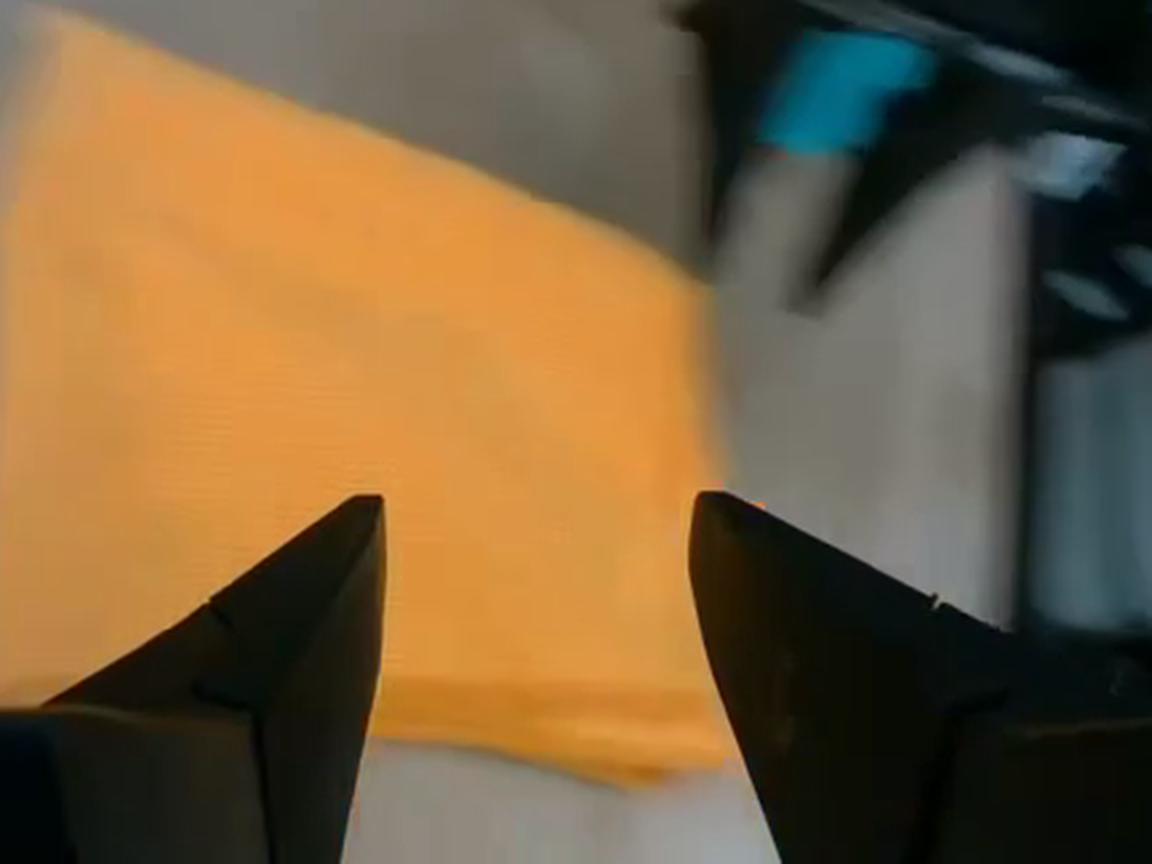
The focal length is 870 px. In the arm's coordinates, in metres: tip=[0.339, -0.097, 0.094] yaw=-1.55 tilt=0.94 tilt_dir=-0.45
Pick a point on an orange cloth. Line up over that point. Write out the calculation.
Orange cloth: pixel (305, 321)
Going straight down, the gripper lands at: (259, 654)
Gap right in the picture ≈ -0.005 m (measured parallel to the ground, though from here the point appears right of the landing spot)
Gap up in the picture ≈ 0.071 m
Picture right, in the arm's axes = (cos(yaw), sin(yaw)) = (cos(-1.55), sin(-1.55)) = (0.021, -1.000)
Picture up, in the arm's axes = (-sin(yaw), cos(yaw)) = (1.000, 0.021)
Move = gap right × picture right + gap up × picture up = -0.005 × (0.021, -1.000) + 0.071 × (1.000, 0.021) = (0.071, 0.006) m
Goal = tip + move = (0.339, -0.097) + (0.071, 0.006) = (0.410, -0.091) m
Distance to move = √(0.071² + 0.006²) = 0.071 m
Lined up before moving (within 0.02 m)? 0.071 ≥ 0.02, so no
